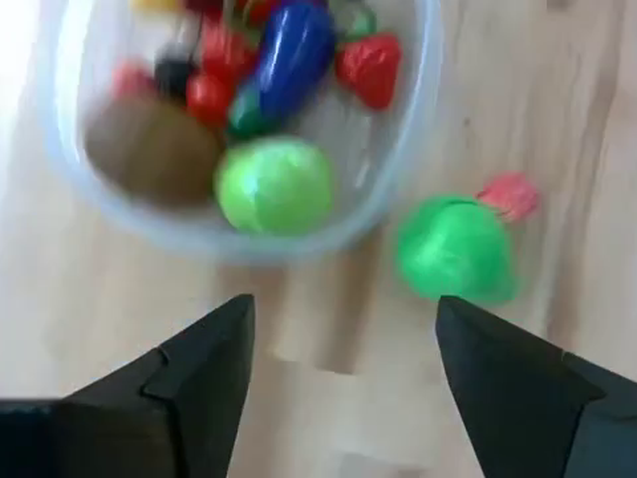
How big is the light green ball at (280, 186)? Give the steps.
Actual size ≈ 5.4 cm
Endpoints: (214, 186), (332, 186)
Size in pixels = 332 - 214 = 118 px
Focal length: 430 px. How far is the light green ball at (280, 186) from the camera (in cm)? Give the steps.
Depth = focal length * actual size / size in pixels = 430 * 5.4 / 118 = 19.7 cm
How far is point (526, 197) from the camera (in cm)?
19.8
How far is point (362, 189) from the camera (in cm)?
22.6
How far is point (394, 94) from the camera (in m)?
0.225
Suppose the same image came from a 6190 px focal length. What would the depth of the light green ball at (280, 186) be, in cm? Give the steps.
Depth = focal length * actual size / size in pixels = 6190 * 5.4 / 118 = 283.3 cm
